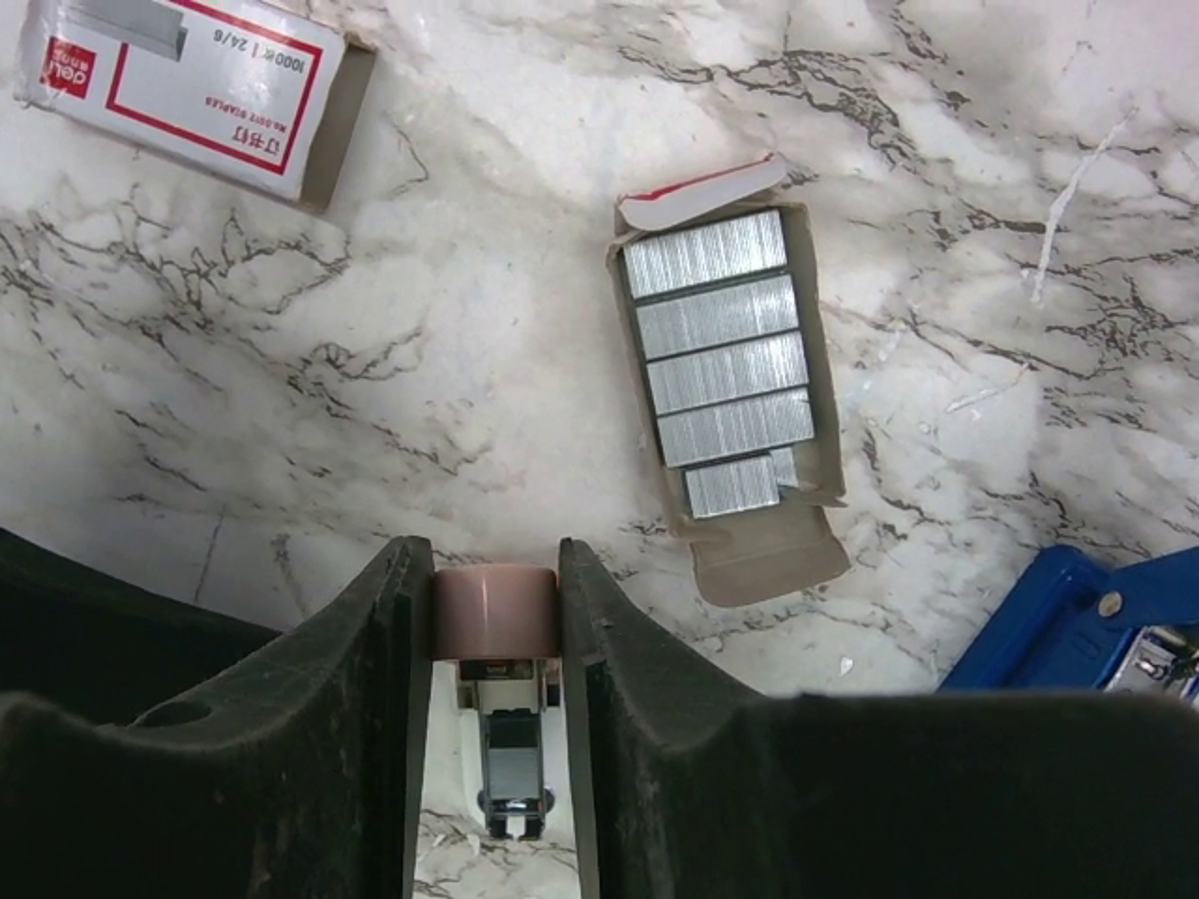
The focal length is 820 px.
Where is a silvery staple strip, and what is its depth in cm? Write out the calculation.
Position in the image: (720, 251)
Edges: (625, 272), (782, 237)
Size in the image = √((782 − 625)² + (272 − 237)²) = 161 px
Actual size ≈ 3.5 cm
Depth = focal length × actual size ÷ size in the image = 820 × 3.5 ÷ 161 = 17.8 cm
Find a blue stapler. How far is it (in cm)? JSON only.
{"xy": [1171, 618], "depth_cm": 15.6}
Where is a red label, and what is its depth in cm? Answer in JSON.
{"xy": [70, 60], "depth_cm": 17.2}
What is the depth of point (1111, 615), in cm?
16.9
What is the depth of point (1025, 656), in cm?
18.8
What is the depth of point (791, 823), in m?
0.032
